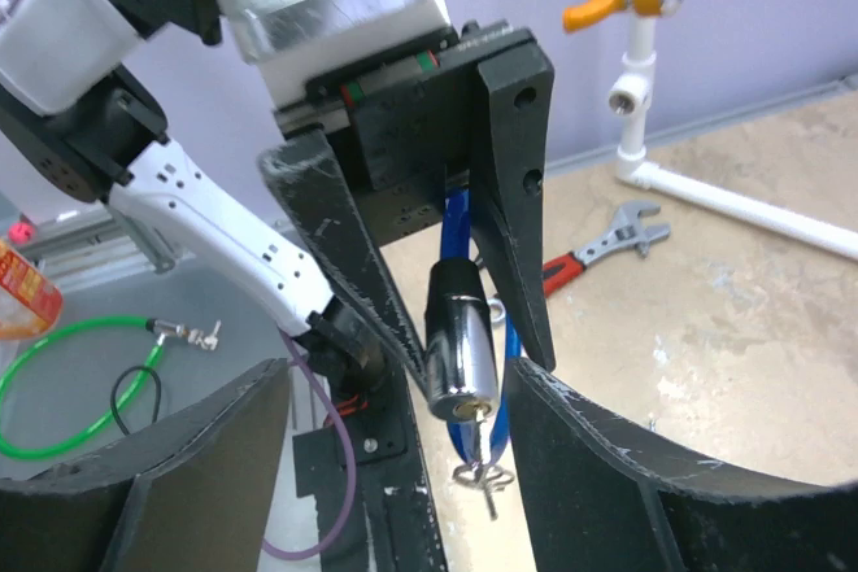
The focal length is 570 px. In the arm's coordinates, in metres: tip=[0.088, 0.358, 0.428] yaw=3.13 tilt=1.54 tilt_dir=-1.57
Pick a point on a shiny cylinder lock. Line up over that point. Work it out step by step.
Shiny cylinder lock: pixel (461, 370)
Spot straight below the gripper: below the image
Error right in the image ≈ 0.015 m
Error up in the image ≈ 0.021 m
Image right, in the arm's axes = (cos(yaw), sin(yaw)) = (cos(3.13), sin(3.13)) = (-1.000, 0.012)
Image up, in the arm's axes = (-sin(yaw), cos(yaw)) = (-0.012, -1.000)
Move = error right * image right + error up * image up = 0.015 * (-1.000, 0.012) + 0.021 * (-0.012, -1.000) = (-0.015, -0.021) m
New position = tip + move = (0.088, 0.358) + (-0.015, -0.021) = (0.073, 0.337) m
Length of the move = sqrt((-0.015)^2 + (-0.021)^2) = 0.026 m
Lined up before the move (within 0.02 m)? 0.026 >= 0.02, so no
